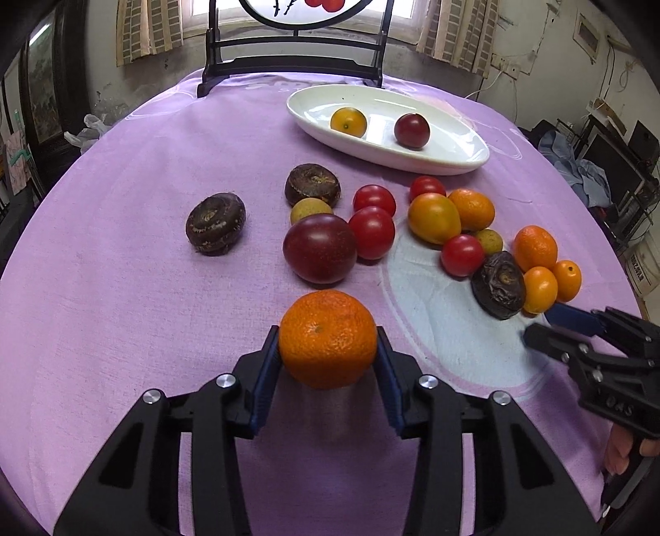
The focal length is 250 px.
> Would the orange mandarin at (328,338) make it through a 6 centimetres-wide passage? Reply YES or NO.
YES
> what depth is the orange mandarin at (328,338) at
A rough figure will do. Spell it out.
ten centimetres
